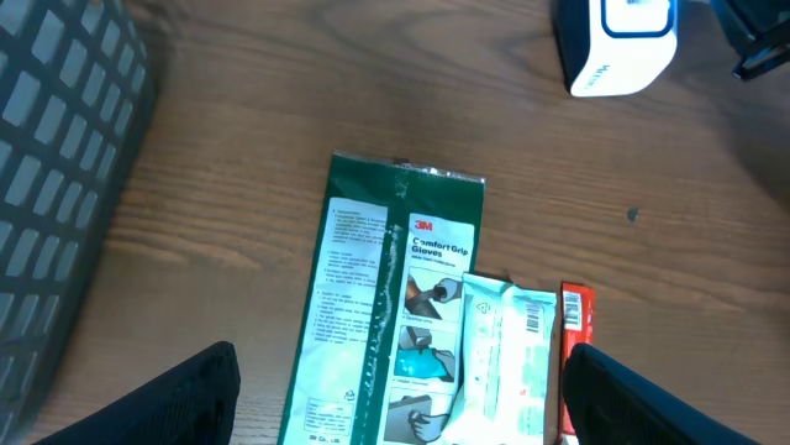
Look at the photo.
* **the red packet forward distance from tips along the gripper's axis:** 0.221 m.
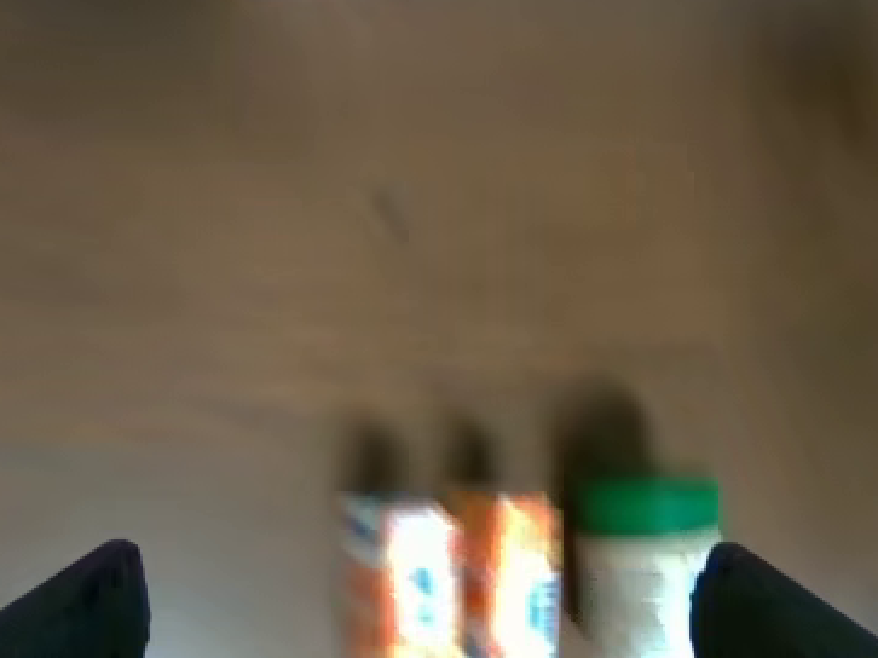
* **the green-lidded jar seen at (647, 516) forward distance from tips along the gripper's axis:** 0.202 m.
